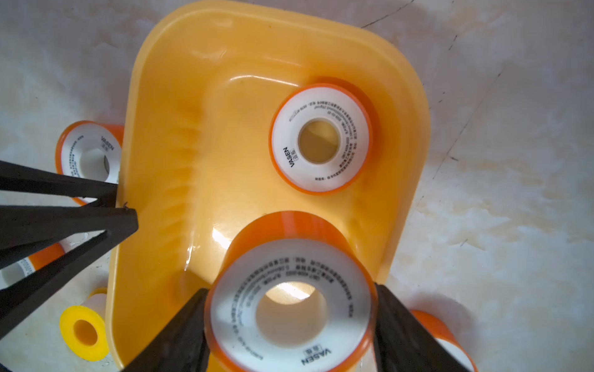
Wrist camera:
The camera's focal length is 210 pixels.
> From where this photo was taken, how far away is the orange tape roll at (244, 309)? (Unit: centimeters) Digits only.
9
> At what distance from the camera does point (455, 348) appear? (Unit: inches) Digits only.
6
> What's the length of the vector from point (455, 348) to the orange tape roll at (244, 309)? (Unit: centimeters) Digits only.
17
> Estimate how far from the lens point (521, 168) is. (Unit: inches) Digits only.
6
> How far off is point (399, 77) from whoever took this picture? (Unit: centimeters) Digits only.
11
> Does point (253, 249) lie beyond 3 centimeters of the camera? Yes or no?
Yes.
